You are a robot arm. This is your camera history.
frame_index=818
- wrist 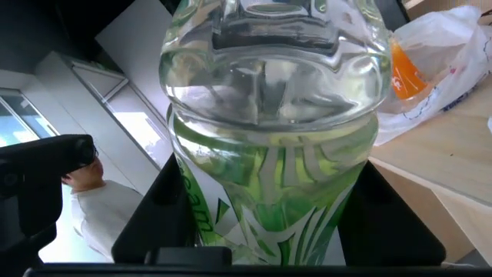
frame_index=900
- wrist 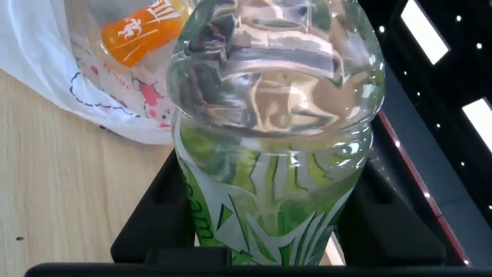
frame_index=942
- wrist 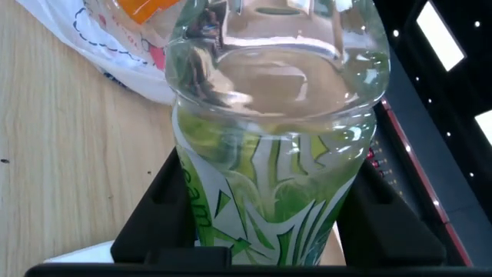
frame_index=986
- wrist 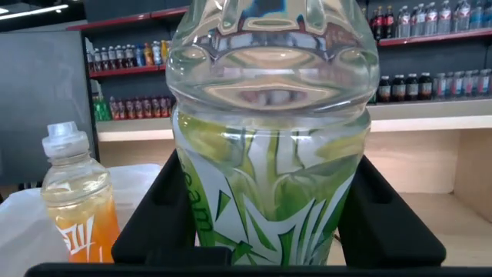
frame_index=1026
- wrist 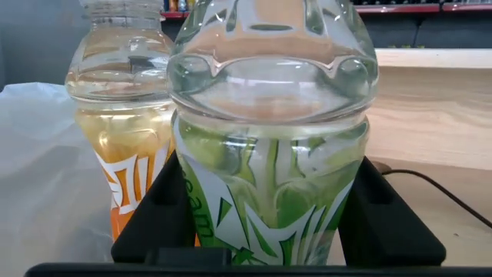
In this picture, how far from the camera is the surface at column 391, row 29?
Approximately 156.3 cm.
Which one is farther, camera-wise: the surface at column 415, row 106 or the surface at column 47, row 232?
The surface at column 415, row 106.
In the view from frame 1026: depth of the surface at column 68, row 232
Approximately 19.4 cm.
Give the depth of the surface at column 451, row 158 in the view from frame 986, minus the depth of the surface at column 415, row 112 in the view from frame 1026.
8.1 cm.
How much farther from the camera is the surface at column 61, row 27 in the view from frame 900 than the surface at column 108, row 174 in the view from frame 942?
4.8 cm.
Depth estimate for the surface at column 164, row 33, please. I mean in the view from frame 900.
Approximately 36.8 cm.
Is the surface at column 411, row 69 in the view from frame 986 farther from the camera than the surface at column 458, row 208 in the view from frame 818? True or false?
True.
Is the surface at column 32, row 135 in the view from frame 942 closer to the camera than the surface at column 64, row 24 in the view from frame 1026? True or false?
True.
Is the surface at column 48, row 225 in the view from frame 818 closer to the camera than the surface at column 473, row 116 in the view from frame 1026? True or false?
True.
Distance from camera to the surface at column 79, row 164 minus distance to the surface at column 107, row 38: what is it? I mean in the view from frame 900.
Approximately -10.6 cm.
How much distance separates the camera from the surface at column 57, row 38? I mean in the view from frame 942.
Approximately 24.5 cm.
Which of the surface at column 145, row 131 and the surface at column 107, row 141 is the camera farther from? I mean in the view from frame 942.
The surface at column 145, row 131.
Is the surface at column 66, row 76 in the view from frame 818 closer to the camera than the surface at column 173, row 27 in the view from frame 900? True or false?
False.
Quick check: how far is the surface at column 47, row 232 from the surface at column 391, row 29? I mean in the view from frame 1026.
Approximately 189.8 cm.
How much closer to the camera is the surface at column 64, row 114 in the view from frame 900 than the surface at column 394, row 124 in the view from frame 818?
24.7 cm.
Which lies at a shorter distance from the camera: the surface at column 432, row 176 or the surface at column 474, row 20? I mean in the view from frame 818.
The surface at column 432, row 176.
